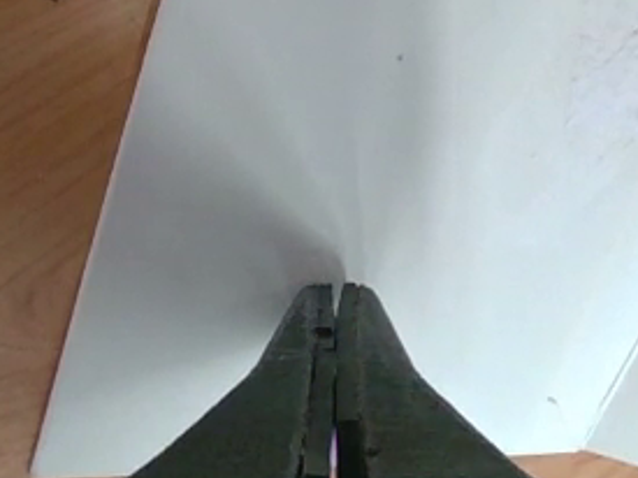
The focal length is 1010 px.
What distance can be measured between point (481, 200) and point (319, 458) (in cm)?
7.5

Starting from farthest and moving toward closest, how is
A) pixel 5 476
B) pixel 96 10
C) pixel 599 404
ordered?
pixel 599 404, pixel 5 476, pixel 96 10

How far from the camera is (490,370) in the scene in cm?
17.9

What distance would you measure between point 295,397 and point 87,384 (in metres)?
0.055

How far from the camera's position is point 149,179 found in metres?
0.130

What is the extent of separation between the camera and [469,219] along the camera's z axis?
156 mm

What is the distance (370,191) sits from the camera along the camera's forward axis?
0.145 meters

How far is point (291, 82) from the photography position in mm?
130

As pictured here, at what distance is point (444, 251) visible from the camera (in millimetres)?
158

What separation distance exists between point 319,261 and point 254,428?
59 millimetres

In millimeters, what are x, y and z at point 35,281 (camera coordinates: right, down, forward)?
(-37, 5, 132)

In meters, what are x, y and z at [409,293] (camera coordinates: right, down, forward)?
(0.014, 0.008, 0.160)

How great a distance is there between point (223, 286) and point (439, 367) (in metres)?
0.047

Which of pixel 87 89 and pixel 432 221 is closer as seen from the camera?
pixel 87 89

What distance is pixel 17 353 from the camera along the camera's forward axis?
13.8cm

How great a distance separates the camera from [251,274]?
14.5 centimetres

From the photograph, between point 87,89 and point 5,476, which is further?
point 5,476

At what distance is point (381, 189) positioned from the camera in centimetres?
14.6

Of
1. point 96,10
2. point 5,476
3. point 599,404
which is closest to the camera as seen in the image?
point 96,10

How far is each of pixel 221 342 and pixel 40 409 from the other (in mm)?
27

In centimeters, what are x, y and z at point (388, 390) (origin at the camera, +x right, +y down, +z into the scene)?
(0.7, 1.5, 10.2)

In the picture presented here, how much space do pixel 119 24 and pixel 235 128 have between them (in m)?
0.022

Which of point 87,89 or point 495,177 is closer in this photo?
point 87,89
